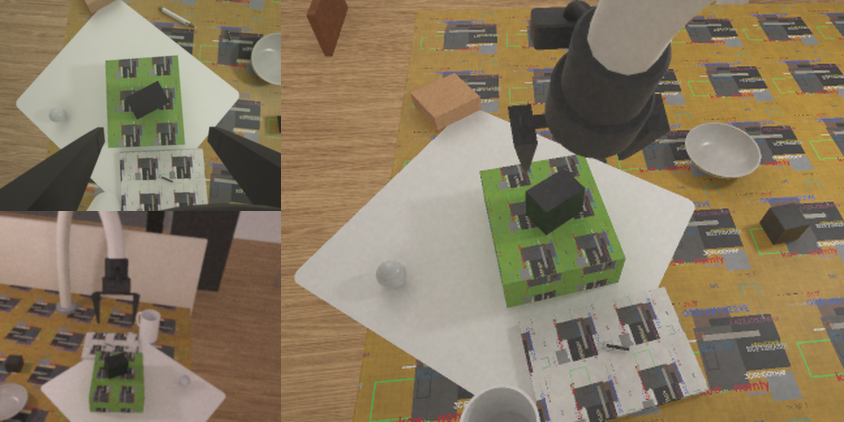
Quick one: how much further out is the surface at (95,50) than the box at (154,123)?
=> 9.3cm
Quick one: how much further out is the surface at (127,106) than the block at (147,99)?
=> 5.4cm
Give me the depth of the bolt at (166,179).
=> 32.0cm
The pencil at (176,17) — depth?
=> 35.8cm
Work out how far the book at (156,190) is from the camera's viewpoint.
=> 32.5cm
